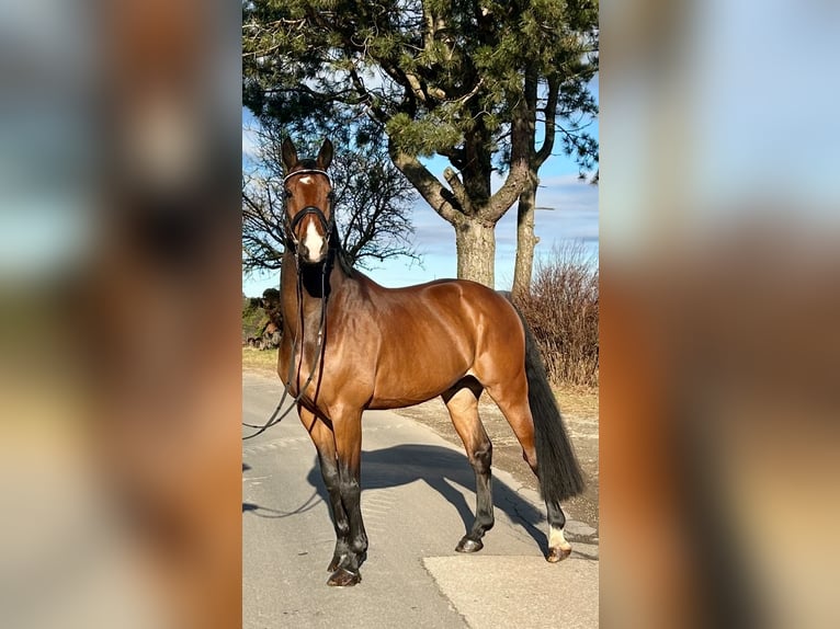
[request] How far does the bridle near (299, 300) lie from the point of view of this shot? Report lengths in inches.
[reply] 198.2 inches
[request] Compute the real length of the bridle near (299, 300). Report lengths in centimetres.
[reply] 129.7 centimetres
